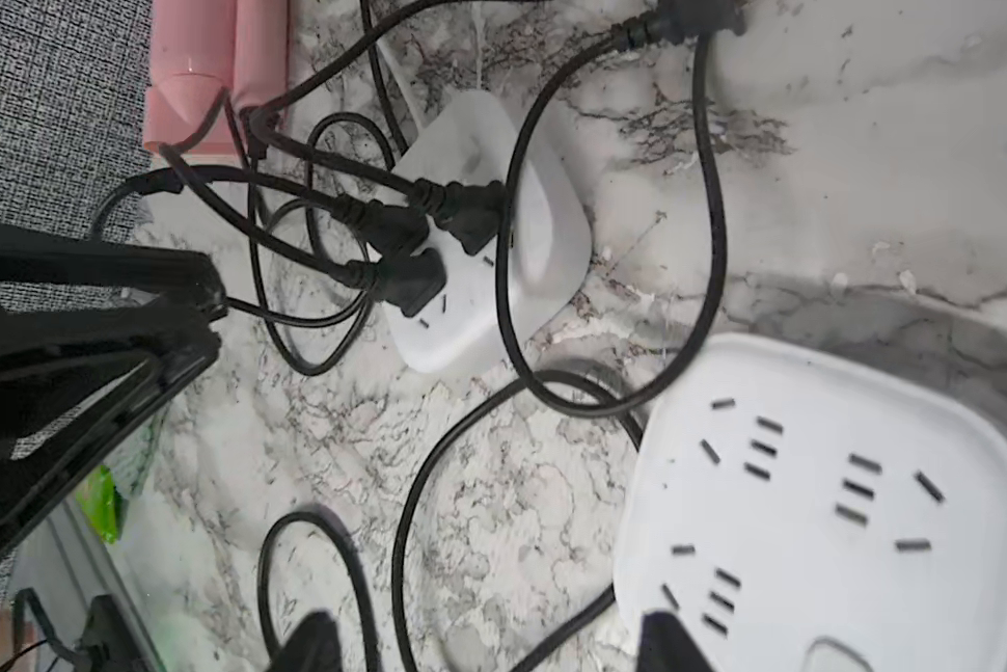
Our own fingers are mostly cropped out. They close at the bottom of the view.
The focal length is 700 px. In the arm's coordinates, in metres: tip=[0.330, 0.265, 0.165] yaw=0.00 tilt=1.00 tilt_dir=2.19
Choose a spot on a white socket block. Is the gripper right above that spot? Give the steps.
White socket block: pixel (831, 531)
Going straight down, the gripper lands at: (810, 583)
Error right in the image ≈ 0.007 m
Error up in the image ≈ 0.012 m
Image right, in the arm's axes = (cos(yaw), sin(yaw)) = (cos(0.00), sin(0.00)) = (1.000, 0.000)
Image up, in the arm's axes = (-sin(yaw), cos(yaw)) = (0.000, 1.000)
Move = error right × image right + error up × image up = 0.007 × (1.000, 0.000) + 0.012 × (0.000, 1.000) = (0.007, 0.012) m
Goal = tip + move = (0.330, 0.265) + (0.007, 0.012) = (0.337, 0.277) m
Distance to move = √(0.007² + 0.012²) = 0.014 m
Lined up (within 0.02 m)? 0.014 < 0.02, so yes
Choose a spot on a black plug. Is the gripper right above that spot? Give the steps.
Black plug: pixel (408, 275)
Going straight down, the gripper lands at: (810, 583)
Error right in the image ≈ -0.140 m
Error up in the image ≈ 0.099 m
Image right, in the arm's axes = (cos(yaw), sin(yaw)) = (cos(0.00), sin(0.00)) = (1.000, 0.000)
Image up, in the arm's axes = (-sin(yaw), cos(yaw)) = (0.000, 1.000)
Move = error right × image right + error up × image up = -0.140 × (1.000, 0.000) + 0.099 × (0.000, 1.000) = (-0.140, 0.099) m
Goal = tip + move = (0.330, 0.265) + (-0.140, 0.099) = (0.190, 0.364) m
Distance to move = √((-0.140)² + 0.099²) = 0.171 m
Lined up (within 0.02 m)? 0.171 ≥ 0.02, so no
